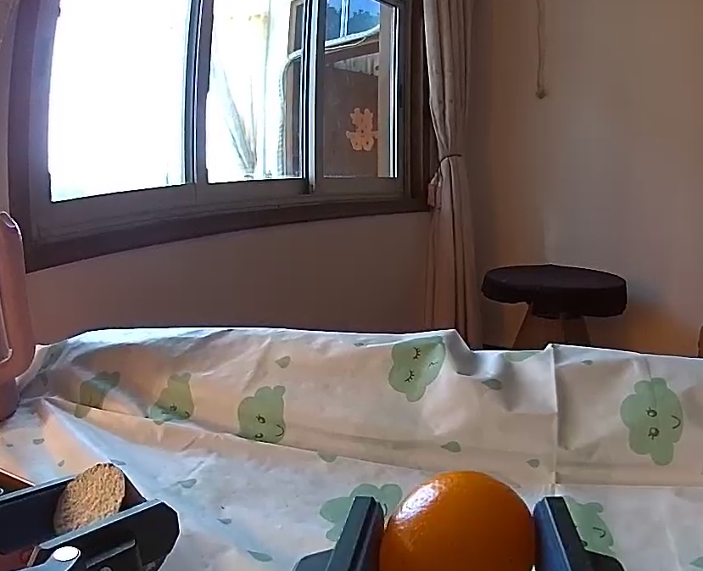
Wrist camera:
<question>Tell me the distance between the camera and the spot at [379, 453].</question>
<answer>around 34.8 cm</answer>
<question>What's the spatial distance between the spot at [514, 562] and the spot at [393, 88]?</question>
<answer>around 239.7 cm</answer>
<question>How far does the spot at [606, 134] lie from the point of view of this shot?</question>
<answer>around 213.6 cm</answer>
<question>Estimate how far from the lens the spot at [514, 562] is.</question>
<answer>around 9.4 cm</answer>
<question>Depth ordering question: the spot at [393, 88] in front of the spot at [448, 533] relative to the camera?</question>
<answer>no</answer>
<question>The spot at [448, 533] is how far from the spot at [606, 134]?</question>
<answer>around 245.4 cm</answer>
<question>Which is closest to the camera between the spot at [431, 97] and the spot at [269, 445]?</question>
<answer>the spot at [269, 445]</answer>
